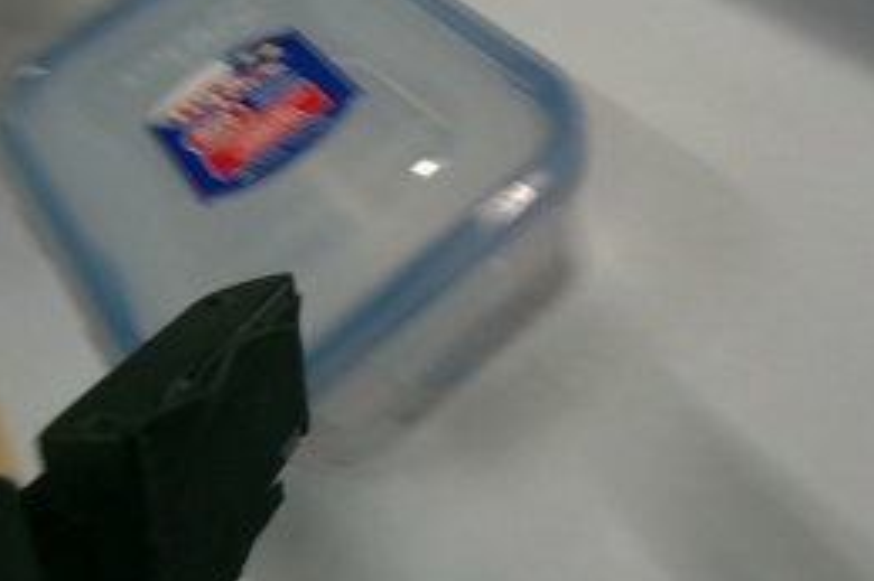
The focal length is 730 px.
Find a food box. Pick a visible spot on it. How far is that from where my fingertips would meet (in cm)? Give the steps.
Where the fingertips would meet: pixel (604, 310), depth ≈ 11.2 cm
Food box: pixel (290, 152), depth ≈ 14.3 cm
Forward = object depth − fingertip depth = 14.3 − 11.2 = 3.1 cm
Right of the fingertips ≈ -5.9 cm
Down from the fingertips ≈ -2.9 cm
Straight-line distance = √(forward² + right² + down²) = √(3.1² + (-5.9)² + (-2.9)²) = 7.3 cm
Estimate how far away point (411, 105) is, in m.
0.144
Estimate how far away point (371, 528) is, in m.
0.152
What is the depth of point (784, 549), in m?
0.137
